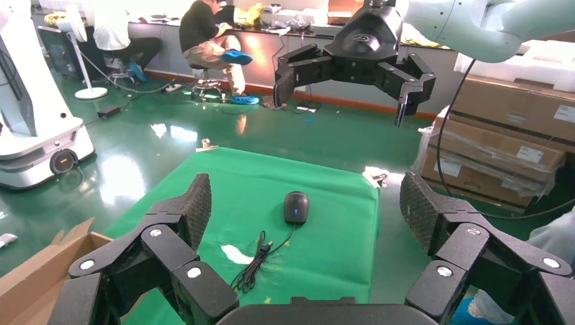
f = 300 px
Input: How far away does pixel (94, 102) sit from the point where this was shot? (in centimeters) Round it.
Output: around 332 cm
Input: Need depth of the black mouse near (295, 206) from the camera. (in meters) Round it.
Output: around 0.69 m
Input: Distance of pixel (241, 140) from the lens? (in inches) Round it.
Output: around 106 in
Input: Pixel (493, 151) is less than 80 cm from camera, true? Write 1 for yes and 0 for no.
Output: 0
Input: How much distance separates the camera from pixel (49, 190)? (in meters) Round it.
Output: around 2.05 m
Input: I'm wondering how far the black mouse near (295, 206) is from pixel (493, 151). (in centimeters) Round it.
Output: around 161 cm
